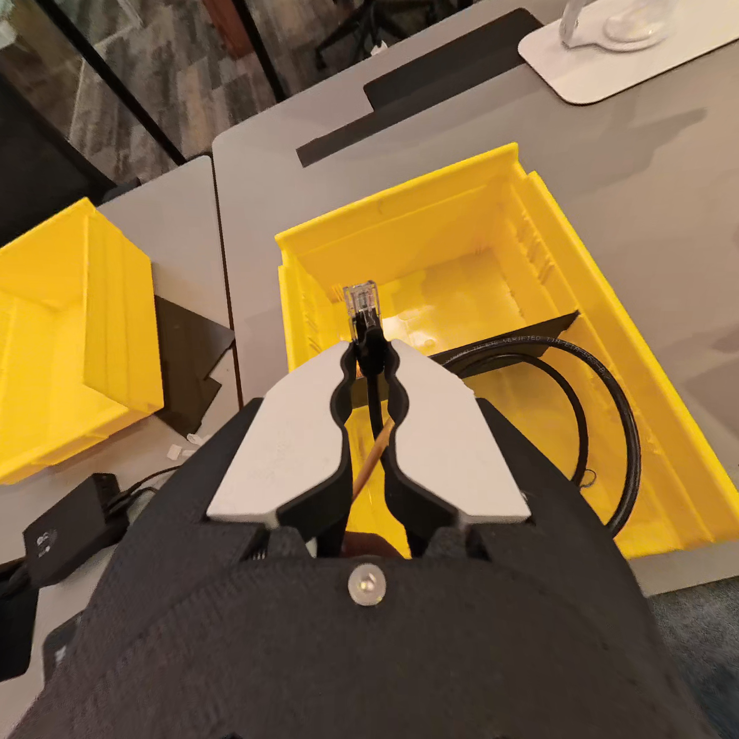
1. What's farther from the viewpoint: point [361, 507] or point [283, 387]? Format: JSON
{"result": "point [361, 507]"}
2. distance camera point [544, 194]
Use cm. Format: JSON
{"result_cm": 22.2}
3. Tell me: point [333, 338] or point [75, 268], which is nearer the camera? Format: JSON
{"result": "point [333, 338]"}
4. Give me the depth of point [437, 6]. Use cm. Format: JSON
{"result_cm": 167.7}
5. Please report the distance between the lens and point [293, 20]. Use cm. Format: JSON
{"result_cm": 203.5}
